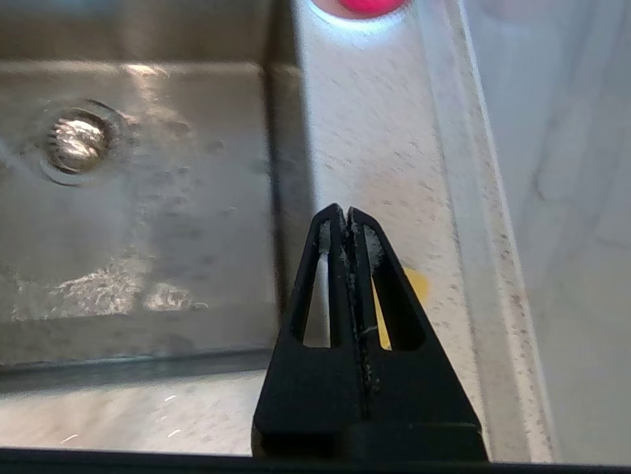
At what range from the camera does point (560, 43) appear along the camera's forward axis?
0.24m

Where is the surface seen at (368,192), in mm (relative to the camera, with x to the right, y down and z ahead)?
(38, -32, 309)

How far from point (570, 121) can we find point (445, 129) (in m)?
0.11

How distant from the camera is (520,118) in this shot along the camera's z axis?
277 millimetres

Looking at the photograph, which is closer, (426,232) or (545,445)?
(545,445)

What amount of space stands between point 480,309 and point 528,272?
4.2cm

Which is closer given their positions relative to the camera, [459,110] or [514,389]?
[514,389]

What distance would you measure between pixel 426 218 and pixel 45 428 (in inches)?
11.20

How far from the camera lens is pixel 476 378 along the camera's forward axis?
0.28m

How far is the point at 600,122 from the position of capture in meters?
0.22

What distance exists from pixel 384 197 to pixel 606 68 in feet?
0.48

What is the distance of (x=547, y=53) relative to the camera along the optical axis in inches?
10.06

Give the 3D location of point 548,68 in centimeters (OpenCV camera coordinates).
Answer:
(13.8, -9.9, 25.4)

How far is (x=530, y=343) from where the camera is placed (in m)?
0.26

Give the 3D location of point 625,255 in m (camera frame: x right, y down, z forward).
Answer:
(0.148, 0.009, 0.206)

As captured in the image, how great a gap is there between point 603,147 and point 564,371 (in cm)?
12.3

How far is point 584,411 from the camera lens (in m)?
0.23

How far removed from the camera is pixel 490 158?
0.30 metres

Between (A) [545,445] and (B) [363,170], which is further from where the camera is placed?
(B) [363,170]

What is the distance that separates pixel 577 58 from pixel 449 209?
119 mm

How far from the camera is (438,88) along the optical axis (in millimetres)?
339
